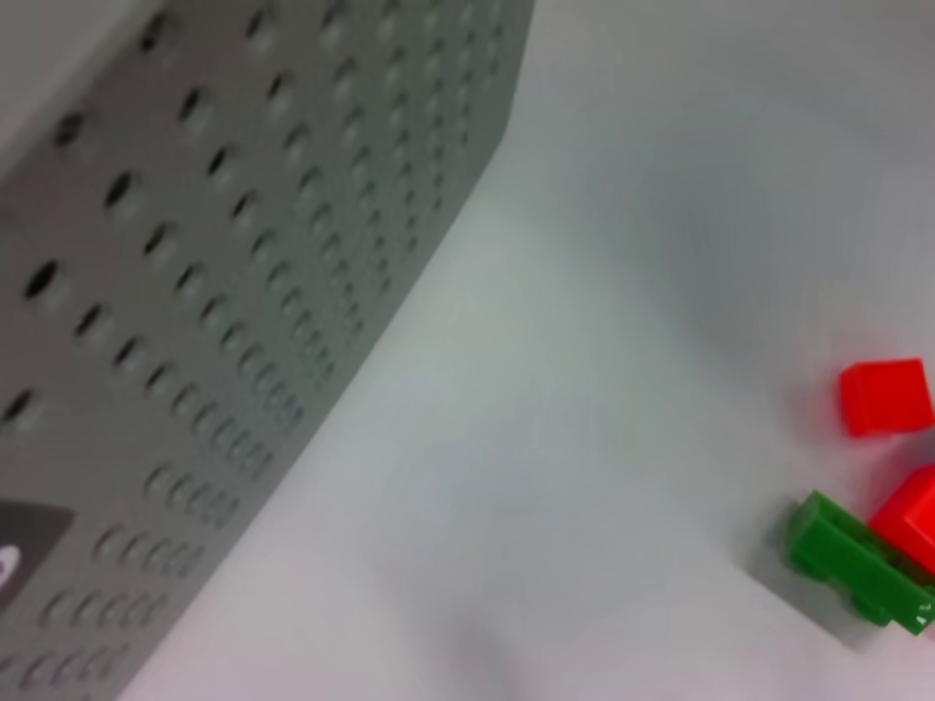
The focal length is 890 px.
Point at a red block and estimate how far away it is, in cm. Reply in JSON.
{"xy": [884, 395], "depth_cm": 19.8}
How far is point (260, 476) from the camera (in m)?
0.177
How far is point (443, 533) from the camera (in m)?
0.199
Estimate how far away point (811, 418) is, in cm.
20.9
